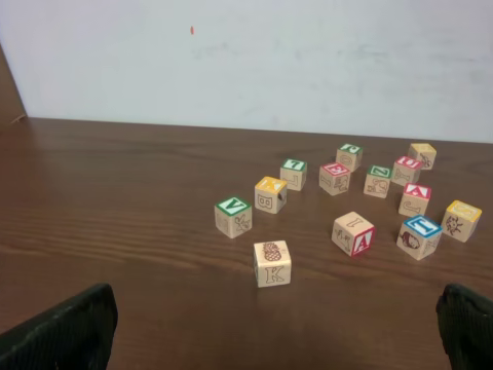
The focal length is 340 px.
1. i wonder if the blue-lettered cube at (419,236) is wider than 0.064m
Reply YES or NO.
NO
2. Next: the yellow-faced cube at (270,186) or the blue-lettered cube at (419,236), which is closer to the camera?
the blue-lettered cube
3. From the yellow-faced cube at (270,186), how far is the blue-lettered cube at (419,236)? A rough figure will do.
around 17cm
